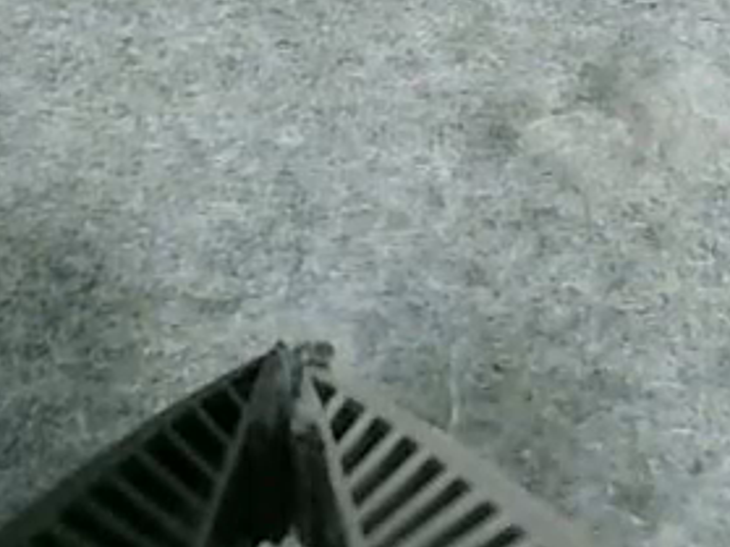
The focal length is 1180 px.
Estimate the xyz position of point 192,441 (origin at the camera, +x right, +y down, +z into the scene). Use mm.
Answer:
(-18, 17, 121)

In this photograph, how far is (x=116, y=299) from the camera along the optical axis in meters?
0.204

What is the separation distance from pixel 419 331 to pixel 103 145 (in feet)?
0.225

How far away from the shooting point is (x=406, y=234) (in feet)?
0.721

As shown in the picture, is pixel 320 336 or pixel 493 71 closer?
pixel 320 336

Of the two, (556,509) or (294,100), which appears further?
(294,100)

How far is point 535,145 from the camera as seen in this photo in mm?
235

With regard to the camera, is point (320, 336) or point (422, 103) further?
point (422, 103)

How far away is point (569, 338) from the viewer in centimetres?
21.5

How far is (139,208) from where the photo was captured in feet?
0.700

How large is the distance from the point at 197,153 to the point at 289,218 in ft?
0.072

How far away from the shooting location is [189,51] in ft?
0.762

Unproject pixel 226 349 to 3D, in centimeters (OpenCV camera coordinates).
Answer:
(-2.4, 1.3, 20.3)

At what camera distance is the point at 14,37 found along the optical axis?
0.745 feet

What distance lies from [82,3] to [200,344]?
0.258ft

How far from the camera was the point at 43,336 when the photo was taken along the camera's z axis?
0.650 ft

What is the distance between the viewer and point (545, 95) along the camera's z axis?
0.241 m

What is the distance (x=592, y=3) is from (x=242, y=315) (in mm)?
109

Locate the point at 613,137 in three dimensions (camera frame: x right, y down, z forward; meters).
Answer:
(0.050, -0.027, 0.238)
